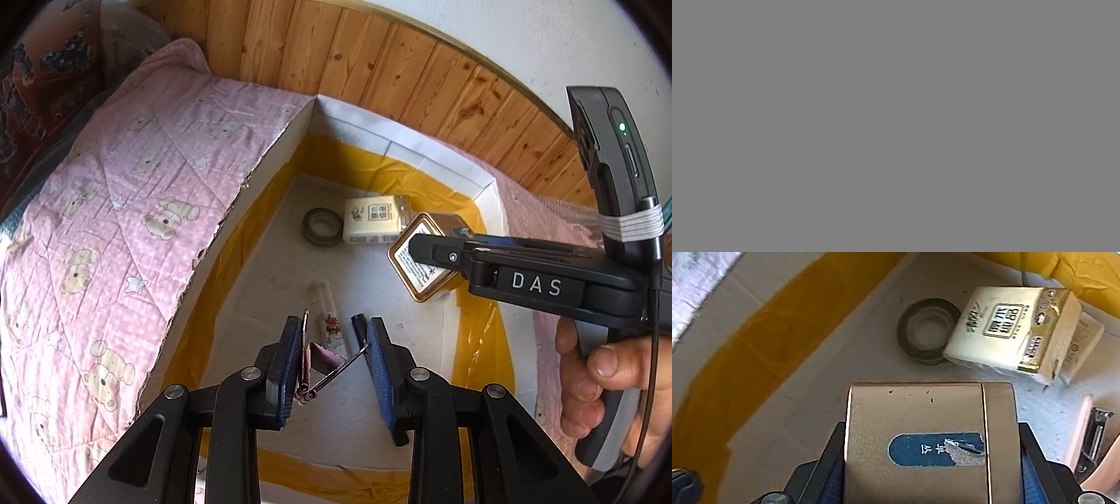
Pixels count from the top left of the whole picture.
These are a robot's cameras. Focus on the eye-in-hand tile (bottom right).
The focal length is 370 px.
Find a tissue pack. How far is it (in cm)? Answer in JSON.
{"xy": [1011, 331], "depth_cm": 20.6}
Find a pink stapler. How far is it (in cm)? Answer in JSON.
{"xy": [1098, 448], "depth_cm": 18.6}
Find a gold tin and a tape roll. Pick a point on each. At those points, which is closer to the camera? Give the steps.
Gold tin: pixel (930, 457), depth ≈ 10.0 cm
Tape roll: pixel (930, 328), depth ≈ 26.0 cm
Depths: 10.0 < 26.0
Closer to the camera: gold tin
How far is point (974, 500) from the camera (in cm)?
9.3
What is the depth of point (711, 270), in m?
0.37
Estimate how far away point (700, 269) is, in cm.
37.7
